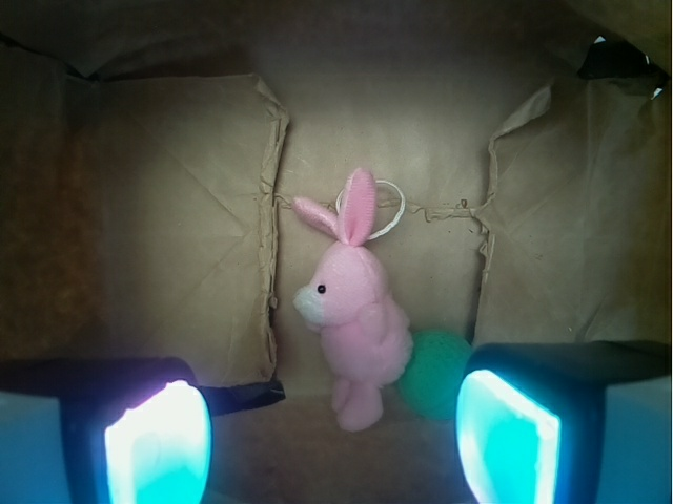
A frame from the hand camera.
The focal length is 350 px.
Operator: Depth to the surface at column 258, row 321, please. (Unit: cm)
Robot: ~17.1 centimetres
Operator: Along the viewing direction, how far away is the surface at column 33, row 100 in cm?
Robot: ~12.5 centimetres
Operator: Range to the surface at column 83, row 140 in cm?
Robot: ~16.0 centimetres
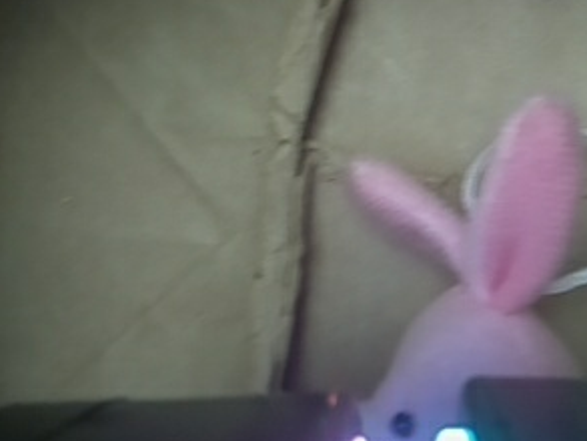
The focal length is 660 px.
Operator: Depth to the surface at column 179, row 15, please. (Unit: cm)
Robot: ~12.7 centimetres
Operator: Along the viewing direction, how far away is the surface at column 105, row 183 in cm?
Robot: ~13.3 centimetres
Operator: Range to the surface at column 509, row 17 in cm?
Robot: ~11.5 centimetres
